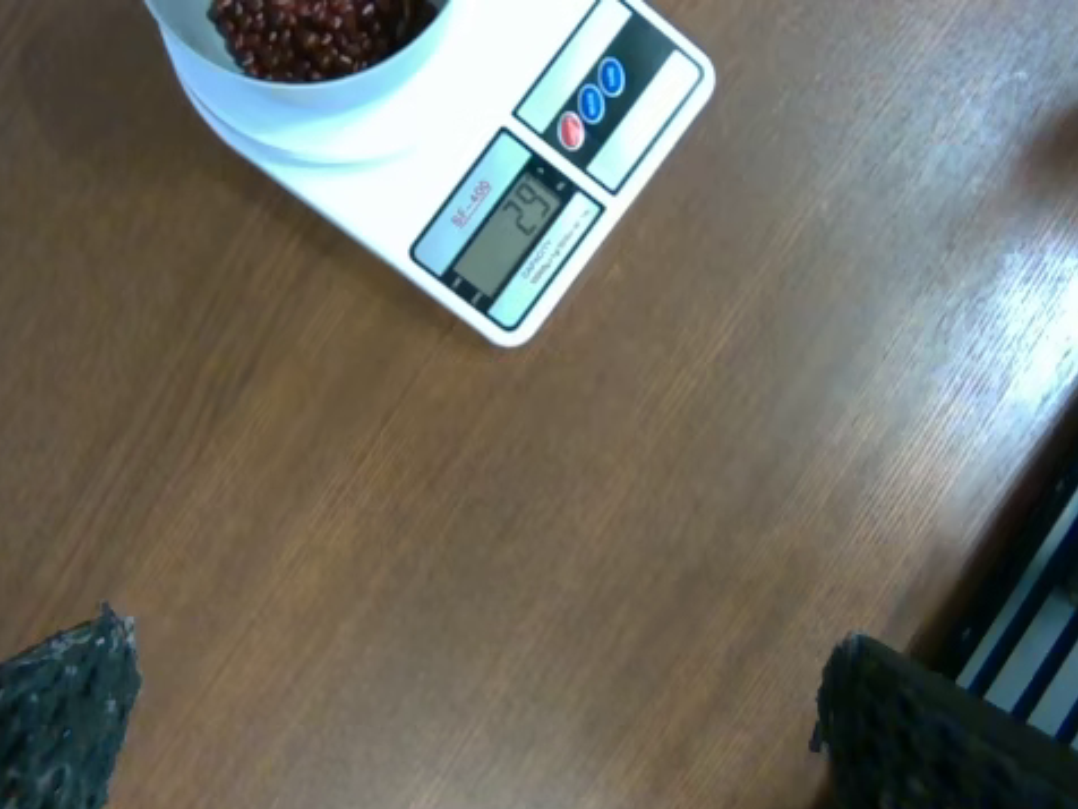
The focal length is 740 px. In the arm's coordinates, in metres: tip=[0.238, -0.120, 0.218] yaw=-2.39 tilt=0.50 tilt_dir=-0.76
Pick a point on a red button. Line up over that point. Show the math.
Red button: at (571, 128)
Spot straight below the gripper: (505, 510)
Gap right in the picture ≈ 0.028 m
Gap up in the picture ≈ 0.163 m
Picture right, in the arm's axes = (cos(yaw), sin(yaw)) = (cos(-2.39), sin(-2.39)) = (-0.731, -0.683)
Picture up, in the arm's axes = (-sin(yaw), cos(yaw)) = (0.683, -0.731)
Move = gap right × picture right + gap up × picture up = 0.028 × (-0.731, -0.683) + 0.163 × (0.683, -0.731) = (0.091, -0.138) m
Goal = tip + move = (0.238, -0.120) + (0.091, -0.138) = (0.329, -0.258) m
Length of the move = √(0.091² + (-0.138)²) = 0.165 m
Lined up before moving (within 0.02 m)? 0.165 ≥ 0.02, so no
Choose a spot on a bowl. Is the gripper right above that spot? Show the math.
Bowl: at (204, 64)
Spot straight below the gripper: (505, 510)
Gap right in the picture ≈ -0.100 m
Gap up in the picture ≈ 0.155 m
Picture right, in the arm's axes = (cos(yaw), sin(yaw)) = (cos(-2.39), sin(-2.39)) = (-0.731, -0.683)
Picture up, in the arm's axes = (-sin(yaw), cos(yaw)) = (0.683, -0.731)
Move = gap right × picture right + gap up × picture up = -0.100 × (-0.731, -0.683) + 0.155 × (0.683, -0.731) = (0.179, -0.045) m
Goal = tip + move = (0.238, -0.120) + (0.179, -0.045) = (0.417, -0.165) m
Length of the move = √(0.179² + (-0.045)²) = 0.185 m
Lined up (within 0.02 m)? 0.185 ≥ 0.02, so no
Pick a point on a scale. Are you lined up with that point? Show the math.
Scale: at (481, 173)
Spot straight below the gripper: (505, 510)
Gap right in the picture ≈ -0.010 m
Gap up in the picture ≈ 0.143 m
Picture right, in the arm's axes = (cos(yaw), sin(yaw)) = (cos(-2.39), sin(-2.39)) = (-0.731, -0.683)
Picture up, in the arm's axes = (-sin(yaw), cos(yaw)) = (0.683, -0.731)
Move = gap right × picture right + gap up × picture up = -0.010 × (-0.731, -0.683) + 0.143 × (0.683, -0.731) = (0.105, -0.098) m
Goal = tip + move = (0.238, -0.120) + (0.105, -0.098) = (0.343, -0.218) m
Length of the move = √(0.105² + (-0.098)²) = 0.144 m
Lined up (within 0.02 m)? 0.144 ≥ 0.02, so no
